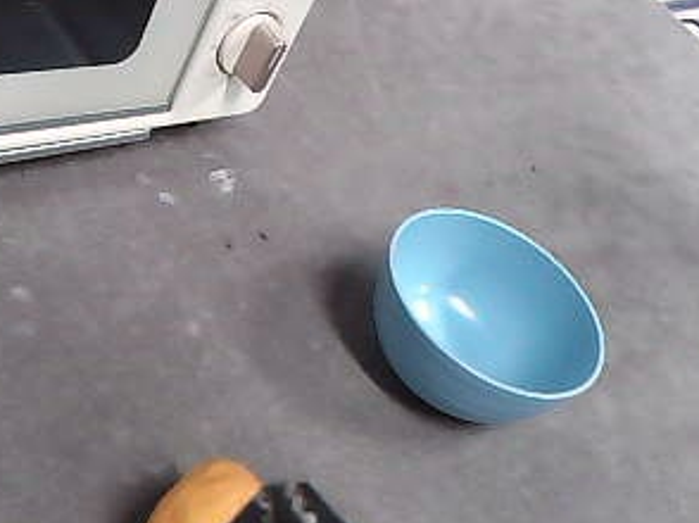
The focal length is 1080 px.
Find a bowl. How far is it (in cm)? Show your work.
Location: (486, 317)
Edges: (427, 210), (529, 414)
Size in the image = sqrt((529 - 427)^2 + (414 - 210)^2) = 228 px
Real size: about 11.7 cm
Distance from the camera = focal length * real size / size in the image = 1080 * 11.7 / 228 = 55.4 cm
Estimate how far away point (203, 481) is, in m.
0.41
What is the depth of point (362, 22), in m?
0.77
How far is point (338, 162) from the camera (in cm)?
64.4
